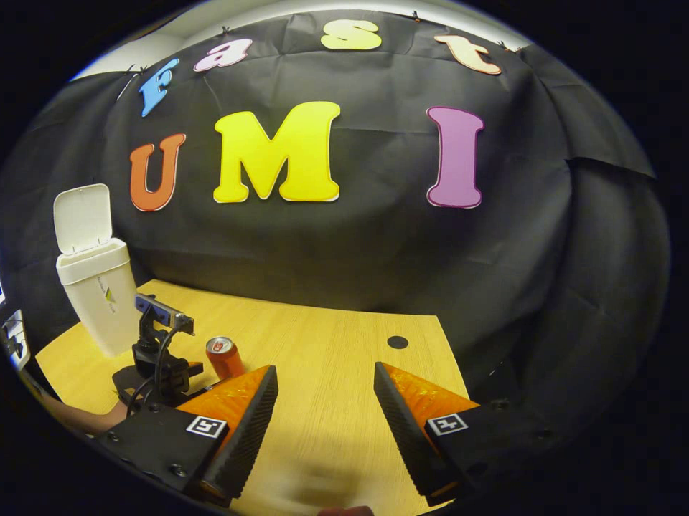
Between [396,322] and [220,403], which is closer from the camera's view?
[220,403]

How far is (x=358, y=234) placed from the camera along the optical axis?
571 mm

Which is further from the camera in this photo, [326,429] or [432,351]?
[432,351]

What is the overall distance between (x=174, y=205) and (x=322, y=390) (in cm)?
73.1

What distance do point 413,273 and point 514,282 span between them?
35.2 cm

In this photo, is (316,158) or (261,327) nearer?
(316,158)

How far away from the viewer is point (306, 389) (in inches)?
14.82

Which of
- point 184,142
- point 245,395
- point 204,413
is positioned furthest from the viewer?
point 184,142

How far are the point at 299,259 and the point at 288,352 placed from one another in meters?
0.28

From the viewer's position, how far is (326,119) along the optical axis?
474 millimetres

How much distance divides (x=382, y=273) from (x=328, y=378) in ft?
1.11

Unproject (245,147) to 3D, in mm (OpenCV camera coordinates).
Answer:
(-259, -341, 510)

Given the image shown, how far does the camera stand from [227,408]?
0.254 ft

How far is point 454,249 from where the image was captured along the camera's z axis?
569 millimetres

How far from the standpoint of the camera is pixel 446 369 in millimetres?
433

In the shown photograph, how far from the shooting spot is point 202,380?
349mm

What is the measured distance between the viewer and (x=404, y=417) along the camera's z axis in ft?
0.26

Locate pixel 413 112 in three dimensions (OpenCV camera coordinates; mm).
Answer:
(181, -416, 450)

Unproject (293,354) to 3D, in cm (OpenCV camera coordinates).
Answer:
(-11.5, 25.5, 48.1)

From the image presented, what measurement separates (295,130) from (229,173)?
0.23 metres

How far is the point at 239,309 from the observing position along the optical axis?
64.3 centimetres

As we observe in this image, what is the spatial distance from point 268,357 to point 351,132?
0.64 meters

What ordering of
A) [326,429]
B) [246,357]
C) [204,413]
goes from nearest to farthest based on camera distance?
[204,413] < [326,429] < [246,357]
